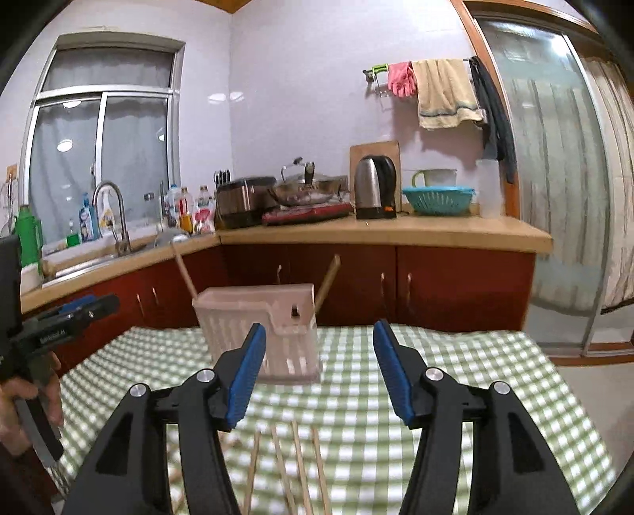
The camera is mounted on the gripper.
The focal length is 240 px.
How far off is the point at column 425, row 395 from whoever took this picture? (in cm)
7.0 cm.
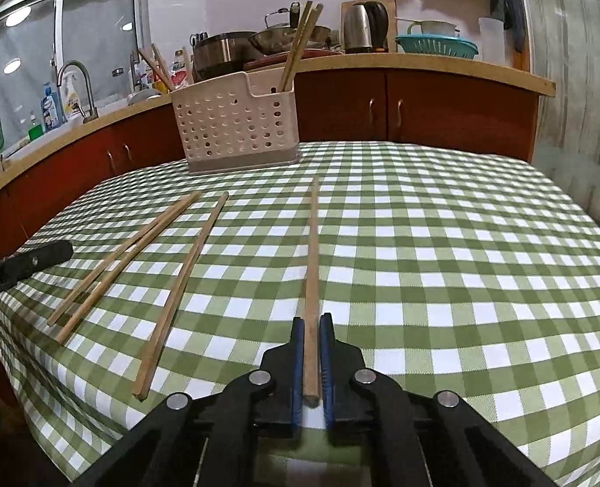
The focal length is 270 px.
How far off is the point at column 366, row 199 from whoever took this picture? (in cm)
25.2 cm.
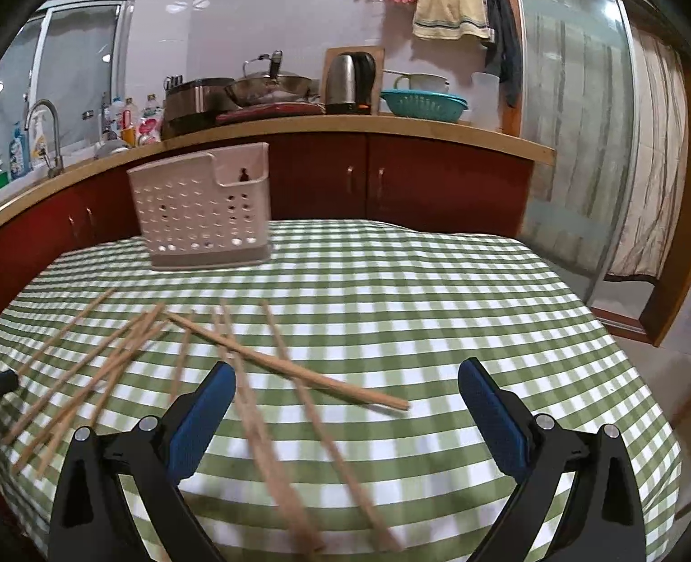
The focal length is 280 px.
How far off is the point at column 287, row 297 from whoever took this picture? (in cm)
28.0 cm.
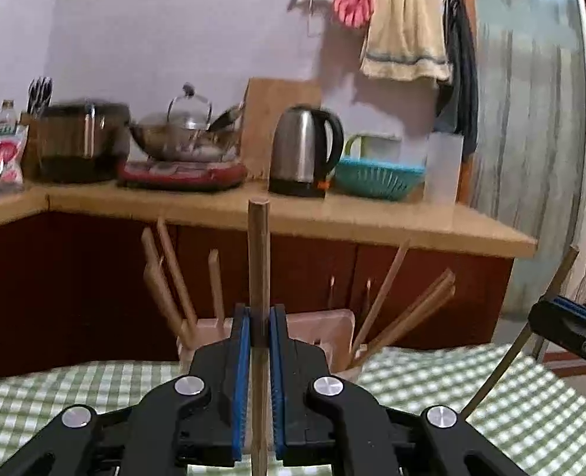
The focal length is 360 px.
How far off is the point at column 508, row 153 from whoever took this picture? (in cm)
140.4 cm.
